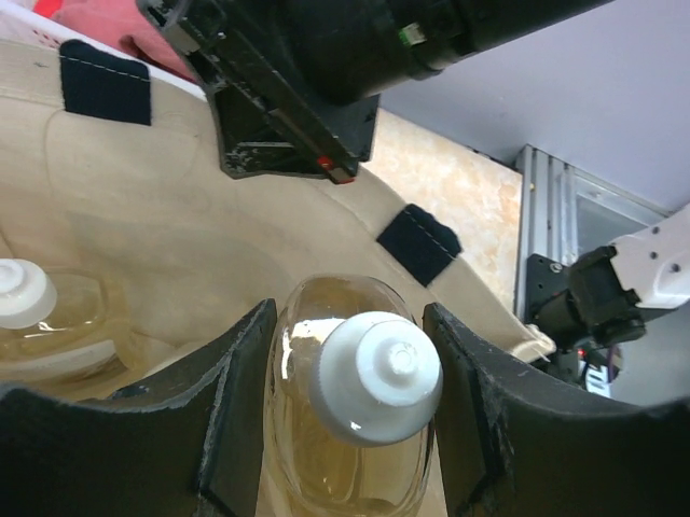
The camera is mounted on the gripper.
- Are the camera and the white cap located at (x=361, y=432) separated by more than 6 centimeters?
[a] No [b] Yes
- [b]
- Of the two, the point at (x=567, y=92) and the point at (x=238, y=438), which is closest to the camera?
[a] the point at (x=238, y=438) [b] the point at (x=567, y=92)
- [a]
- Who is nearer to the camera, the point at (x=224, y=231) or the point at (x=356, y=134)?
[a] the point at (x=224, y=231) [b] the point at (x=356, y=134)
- [b]
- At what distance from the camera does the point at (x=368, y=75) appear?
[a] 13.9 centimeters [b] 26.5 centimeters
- [a]
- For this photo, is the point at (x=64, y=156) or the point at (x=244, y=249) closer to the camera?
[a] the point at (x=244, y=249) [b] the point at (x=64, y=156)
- [b]
